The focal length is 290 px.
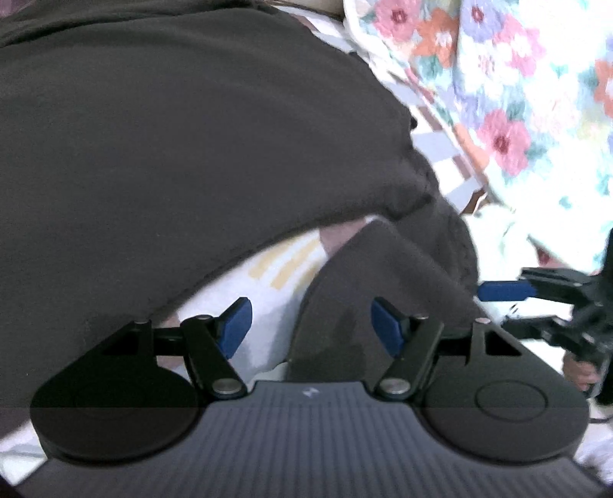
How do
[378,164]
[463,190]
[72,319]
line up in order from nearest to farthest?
1. [72,319]
2. [378,164]
3. [463,190]

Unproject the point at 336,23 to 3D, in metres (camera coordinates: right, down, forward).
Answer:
(0.064, -0.492, 0.524)

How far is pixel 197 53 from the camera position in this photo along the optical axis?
0.818ft

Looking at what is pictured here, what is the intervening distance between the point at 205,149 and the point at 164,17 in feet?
0.69

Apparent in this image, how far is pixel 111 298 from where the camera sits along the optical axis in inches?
5.82

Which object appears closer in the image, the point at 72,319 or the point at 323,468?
the point at 323,468

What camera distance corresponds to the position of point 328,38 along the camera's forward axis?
466 mm

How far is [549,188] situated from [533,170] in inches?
2.60

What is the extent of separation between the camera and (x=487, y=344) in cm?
7.9

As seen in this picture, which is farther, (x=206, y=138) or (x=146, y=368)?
(x=206, y=138)

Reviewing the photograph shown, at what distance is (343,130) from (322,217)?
13.3cm

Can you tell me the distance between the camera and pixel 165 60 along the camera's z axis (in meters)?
0.23

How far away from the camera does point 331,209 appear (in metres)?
0.27

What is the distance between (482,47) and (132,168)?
2.613 feet

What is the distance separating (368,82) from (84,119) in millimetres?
412

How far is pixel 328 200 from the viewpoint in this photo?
0.886 ft

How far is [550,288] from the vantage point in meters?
0.20

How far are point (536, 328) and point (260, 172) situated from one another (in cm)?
26.8

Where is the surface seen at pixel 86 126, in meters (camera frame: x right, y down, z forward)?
(-0.185, -0.091, 0.169)

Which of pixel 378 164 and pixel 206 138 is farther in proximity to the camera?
pixel 378 164

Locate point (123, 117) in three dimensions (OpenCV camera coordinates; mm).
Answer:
(-157, -100, 189)

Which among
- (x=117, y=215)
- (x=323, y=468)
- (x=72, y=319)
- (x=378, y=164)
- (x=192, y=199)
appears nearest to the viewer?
(x=323, y=468)

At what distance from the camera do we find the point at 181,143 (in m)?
0.21
